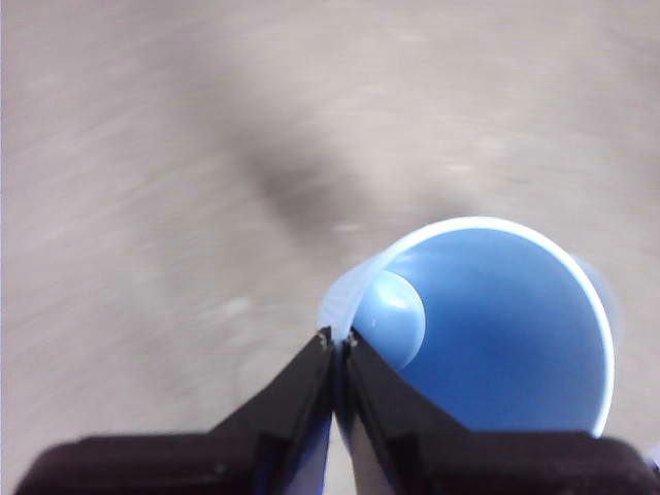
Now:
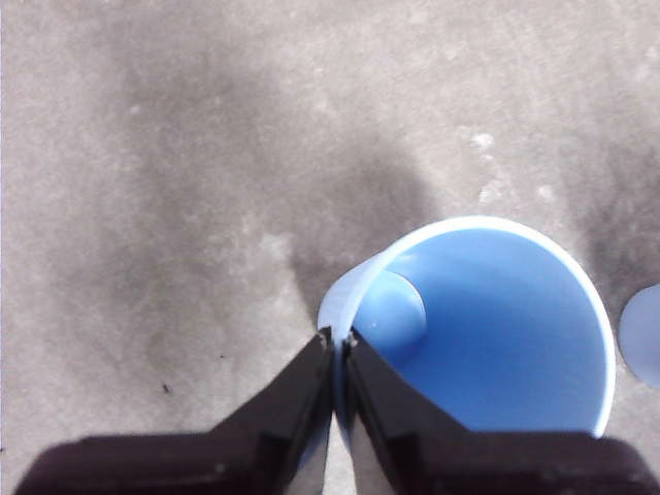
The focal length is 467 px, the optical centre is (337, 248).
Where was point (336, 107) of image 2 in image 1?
[262, 224]
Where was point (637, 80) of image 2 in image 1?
[443, 176]
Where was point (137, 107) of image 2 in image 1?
[153, 243]
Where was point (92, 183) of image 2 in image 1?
[133, 287]
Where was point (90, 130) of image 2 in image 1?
[130, 259]
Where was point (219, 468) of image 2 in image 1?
on the gripper
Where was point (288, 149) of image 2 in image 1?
[237, 251]
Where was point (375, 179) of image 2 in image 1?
[289, 261]
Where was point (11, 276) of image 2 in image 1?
[96, 344]
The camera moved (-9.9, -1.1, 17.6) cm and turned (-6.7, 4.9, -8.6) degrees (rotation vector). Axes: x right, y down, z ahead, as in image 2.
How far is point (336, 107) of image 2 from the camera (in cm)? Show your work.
In image 1: (262, 224)
Lens distortion: small
Corrected for the turn = (262, 224) rotated by (6.7, -4.9, 8.6) degrees = (228, 153)
Disparity in x = 228 − 336 = -108 px
Pixels from centre = 228 − 337 = -109 px
Depth = (focal length × move right − pixels from centre × move ahead) ÷ disparity = (467 × (-9.9) − (-109) × 17.6) ÷ (-108) = (-4623.3 − (-1918.4)) ÷ (-108) = -2704.9 ÷ (-108) = 25.0 cm
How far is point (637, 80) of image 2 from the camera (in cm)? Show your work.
In image 1: (443, 176)
Lens distortion: small
Corrected for the turn = (443, 176) rotated by (6.7, -4.9, 8.6) degrees = (417, 135)
Disparity in x = 417 − 637 = -220 px
Pixels from centre = 417 − 337 = 80 px
Depth = (focal length × move right − pixels from centre × move ahead) ÷ disparity = (467 × (-9.9) − 80 × 17.6) ÷ (-220) = (-4623.3 − 1408) ÷ (-220) = -6031.3 ÷ (-220) = 27.4 cm
